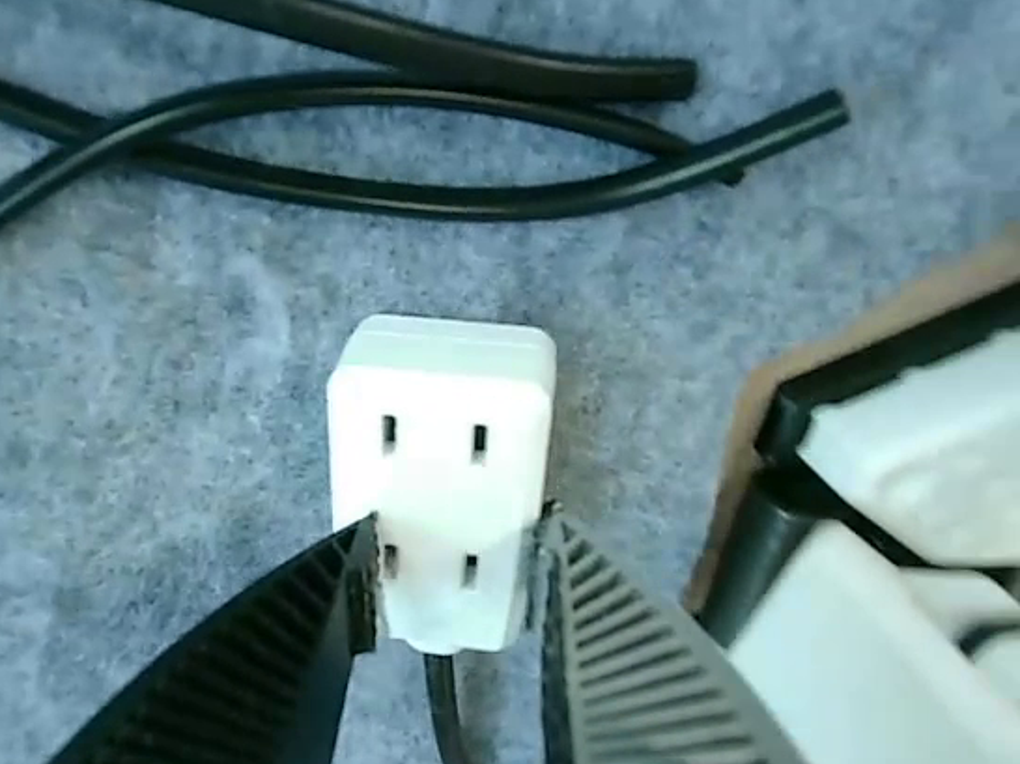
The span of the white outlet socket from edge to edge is 0.03m.
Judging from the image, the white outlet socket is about 0.06m long.
